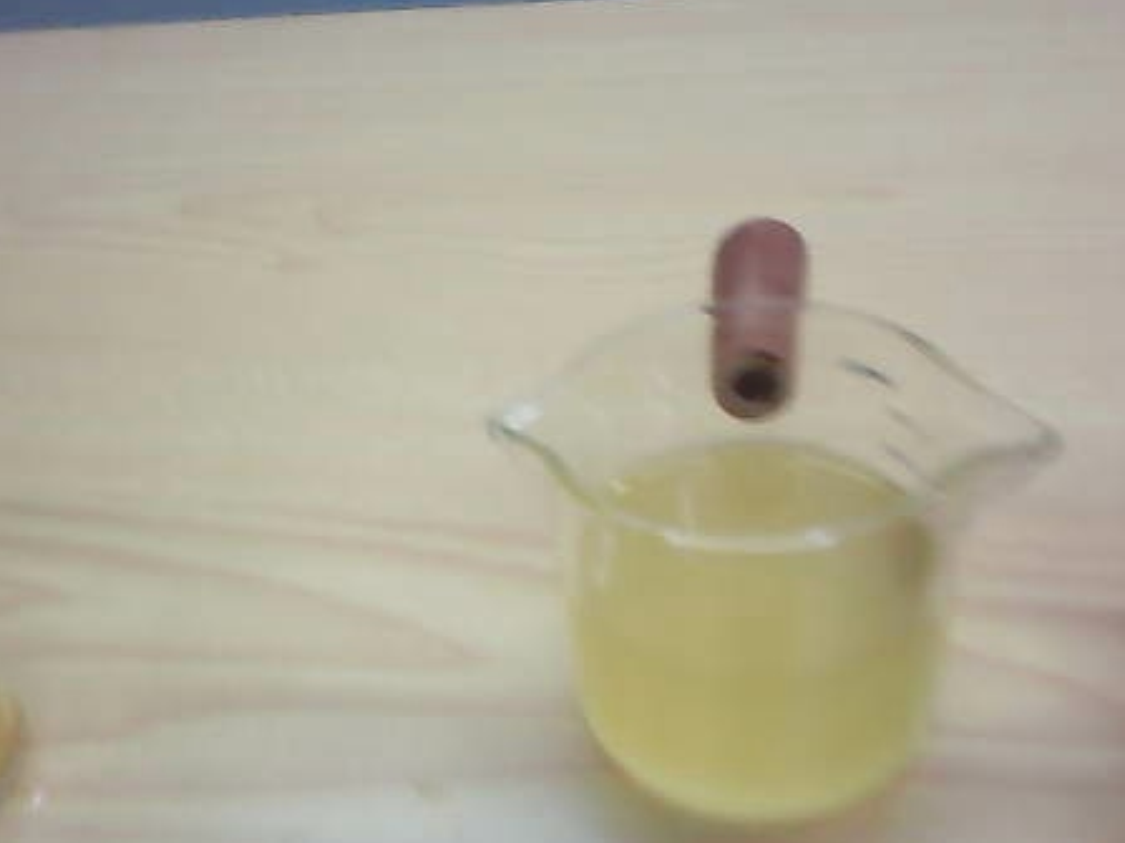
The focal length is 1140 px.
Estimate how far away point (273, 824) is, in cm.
18.5
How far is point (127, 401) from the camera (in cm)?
28.9
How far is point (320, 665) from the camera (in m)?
0.212
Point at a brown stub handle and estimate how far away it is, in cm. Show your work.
Pixel: (758, 255)
Opposite edges: (716, 319), (796, 319)
Size in pixels = 796 - 716 = 80 px
Actual size: about 1.4 cm
Depth = focal length * actual size / size in pixels = 1140 * 1.4 / 80 = 19.9 cm
